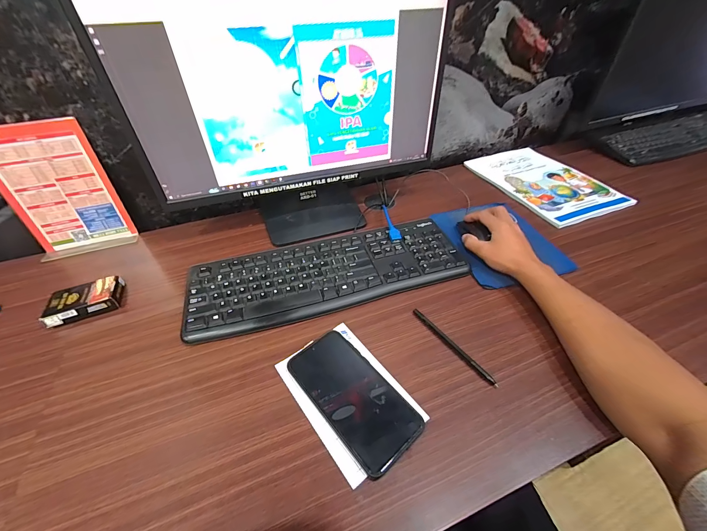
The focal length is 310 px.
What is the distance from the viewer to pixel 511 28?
653 millimetres

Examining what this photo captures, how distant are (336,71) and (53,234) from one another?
22.68 inches

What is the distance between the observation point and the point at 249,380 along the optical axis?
38.0cm

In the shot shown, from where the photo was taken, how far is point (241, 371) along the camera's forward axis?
38.8 centimetres

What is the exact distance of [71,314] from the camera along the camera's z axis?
443mm

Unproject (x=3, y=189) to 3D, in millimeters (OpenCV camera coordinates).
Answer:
(-569, -123, 500)

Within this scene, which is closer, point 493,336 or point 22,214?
point 493,336

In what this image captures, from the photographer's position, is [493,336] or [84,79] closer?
[493,336]

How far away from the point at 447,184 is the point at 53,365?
2.396 ft

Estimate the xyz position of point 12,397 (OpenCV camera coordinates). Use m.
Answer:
(-0.410, 0.159, 0.369)

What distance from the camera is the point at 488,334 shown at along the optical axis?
16.50 inches

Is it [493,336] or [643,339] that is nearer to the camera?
[643,339]

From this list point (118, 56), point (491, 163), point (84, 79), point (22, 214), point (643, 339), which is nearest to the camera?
point (643, 339)

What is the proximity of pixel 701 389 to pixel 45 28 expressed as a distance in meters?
0.872

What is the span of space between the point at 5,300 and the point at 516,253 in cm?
80.0

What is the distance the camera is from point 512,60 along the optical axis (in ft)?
2.289

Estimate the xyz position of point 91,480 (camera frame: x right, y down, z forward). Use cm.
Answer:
(-26.2, 21.4, 30.7)

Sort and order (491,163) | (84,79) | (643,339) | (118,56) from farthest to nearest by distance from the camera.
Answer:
(491,163), (84,79), (118,56), (643,339)

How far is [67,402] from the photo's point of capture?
0.365 meters

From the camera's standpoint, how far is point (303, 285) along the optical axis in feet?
1.534

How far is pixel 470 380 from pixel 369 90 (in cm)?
46.2

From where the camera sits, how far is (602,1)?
68.2 cm

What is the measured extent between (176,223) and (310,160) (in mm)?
334
